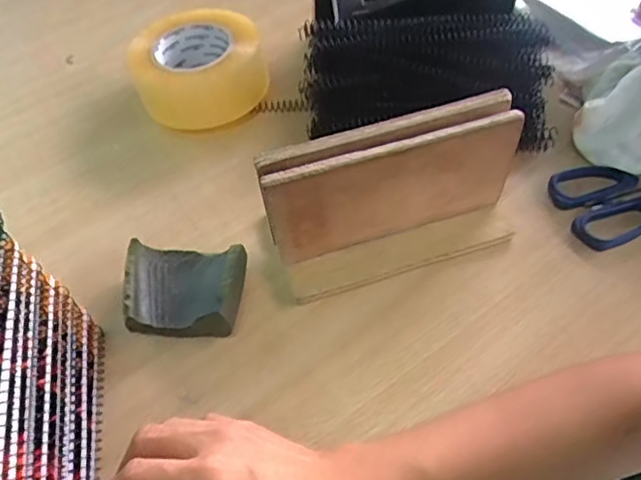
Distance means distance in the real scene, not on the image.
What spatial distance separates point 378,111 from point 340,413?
0.28 meters

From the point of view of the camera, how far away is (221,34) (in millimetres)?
573

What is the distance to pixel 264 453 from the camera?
0.29 meters

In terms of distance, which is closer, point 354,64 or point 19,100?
point 354,64

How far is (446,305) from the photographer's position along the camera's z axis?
431mm

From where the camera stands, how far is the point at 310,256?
1.467ft

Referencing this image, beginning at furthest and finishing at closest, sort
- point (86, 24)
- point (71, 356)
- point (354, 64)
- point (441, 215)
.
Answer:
point (86, 24), point (354, 64), point (441, 215), point (71, 356)

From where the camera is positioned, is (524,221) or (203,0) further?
(203,0)

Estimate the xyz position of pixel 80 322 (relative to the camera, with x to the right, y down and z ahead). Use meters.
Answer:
(-0.176, 0.061, 0.413)

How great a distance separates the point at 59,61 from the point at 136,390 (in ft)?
1.39

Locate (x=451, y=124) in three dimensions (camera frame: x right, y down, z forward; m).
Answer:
(0.097, -0.085, 0.398)

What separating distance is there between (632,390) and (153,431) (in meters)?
0.27

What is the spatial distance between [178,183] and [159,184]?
1.9 centimetres

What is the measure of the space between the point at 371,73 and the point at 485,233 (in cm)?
18.6

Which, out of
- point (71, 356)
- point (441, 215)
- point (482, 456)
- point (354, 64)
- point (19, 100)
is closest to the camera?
point (482, 456)

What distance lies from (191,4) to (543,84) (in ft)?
1.46

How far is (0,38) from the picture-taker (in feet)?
2.22

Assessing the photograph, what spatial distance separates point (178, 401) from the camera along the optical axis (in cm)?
40.6

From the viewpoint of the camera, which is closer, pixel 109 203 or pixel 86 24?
pixel 109 203

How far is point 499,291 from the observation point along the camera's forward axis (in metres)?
0.43

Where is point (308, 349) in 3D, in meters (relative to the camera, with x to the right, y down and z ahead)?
(-0.009, 0.083, 0.414)

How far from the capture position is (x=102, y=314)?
0.44m

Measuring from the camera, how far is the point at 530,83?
0.52 metres
